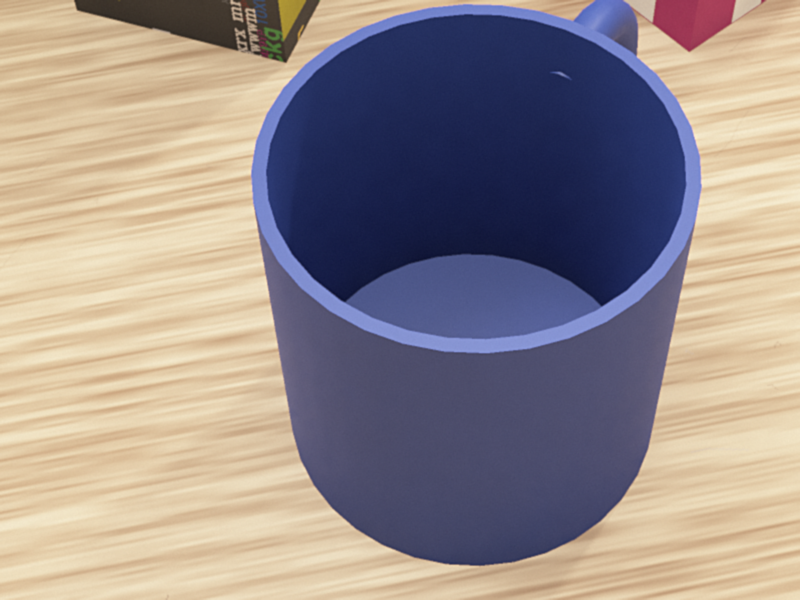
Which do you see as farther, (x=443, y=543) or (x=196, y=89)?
(x=196, y=89)

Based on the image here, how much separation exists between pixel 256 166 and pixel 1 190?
0.462ft

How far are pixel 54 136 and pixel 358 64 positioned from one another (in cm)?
13.5

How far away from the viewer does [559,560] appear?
14.07 inches

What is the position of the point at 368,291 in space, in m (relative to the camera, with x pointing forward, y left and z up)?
(0.397, 0.008, 0.002)

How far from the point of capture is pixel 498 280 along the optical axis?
398 mm

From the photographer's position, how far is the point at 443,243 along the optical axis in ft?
1.306

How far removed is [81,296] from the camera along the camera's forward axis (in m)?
0.404

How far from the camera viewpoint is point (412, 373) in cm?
29.2

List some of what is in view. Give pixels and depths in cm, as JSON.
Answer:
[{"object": "mug", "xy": [476, 237], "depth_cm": 39.7}]

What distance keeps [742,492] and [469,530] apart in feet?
0.229

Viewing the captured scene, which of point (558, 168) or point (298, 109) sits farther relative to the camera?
point (558, 168)

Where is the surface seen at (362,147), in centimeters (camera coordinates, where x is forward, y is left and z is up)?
(35.5, 0.9, 3.5)

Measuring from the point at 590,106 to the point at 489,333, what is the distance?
7.2cm

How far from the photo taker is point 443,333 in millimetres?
389

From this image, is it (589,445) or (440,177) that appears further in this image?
(440,177)

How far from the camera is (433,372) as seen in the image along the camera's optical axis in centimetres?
29.0

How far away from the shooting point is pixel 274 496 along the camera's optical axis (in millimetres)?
369
